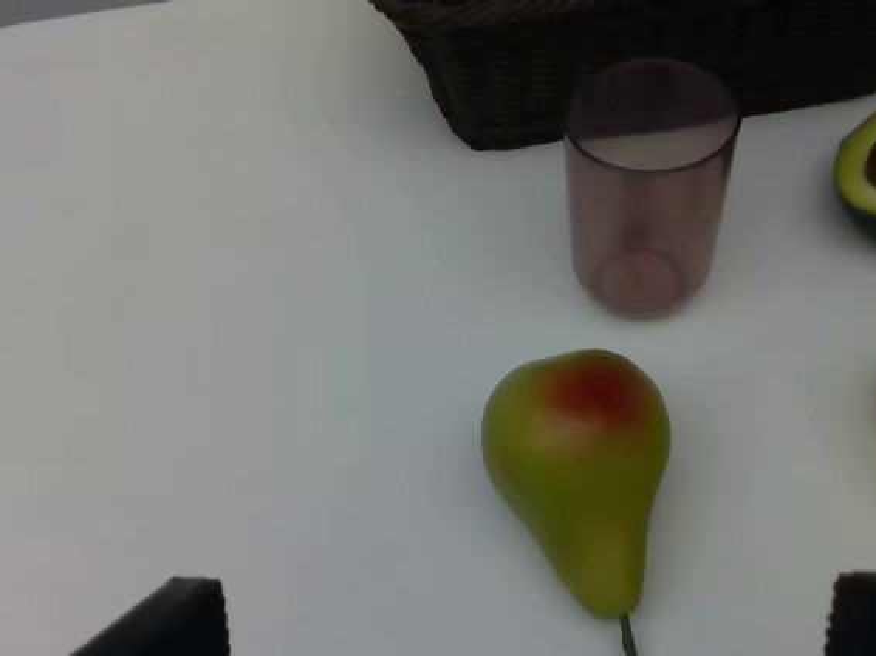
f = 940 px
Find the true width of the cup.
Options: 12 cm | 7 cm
7 cm
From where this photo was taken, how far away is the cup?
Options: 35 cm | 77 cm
35 cm
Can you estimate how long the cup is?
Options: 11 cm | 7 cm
11 cm
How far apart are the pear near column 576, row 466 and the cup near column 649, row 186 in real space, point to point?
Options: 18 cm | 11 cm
11 cm
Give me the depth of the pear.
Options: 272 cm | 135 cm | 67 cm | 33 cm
33 cm
